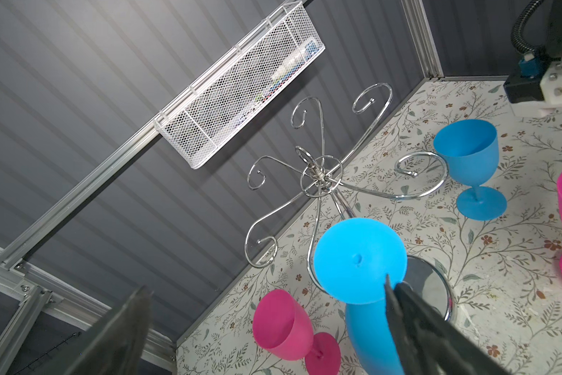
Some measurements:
In camera coordinates, the rack at x=236, y=88 has a depth of 49 cm.
The longest visible dimension of the rack at x=236, y=88 is 38 cm.
